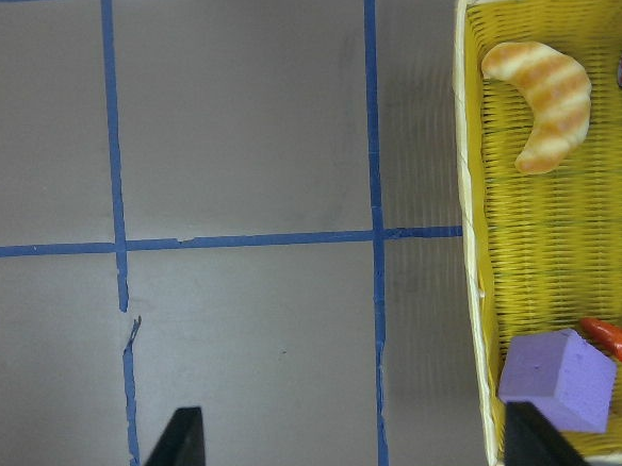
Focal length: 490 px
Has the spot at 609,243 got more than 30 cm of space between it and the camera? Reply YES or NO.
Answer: YES
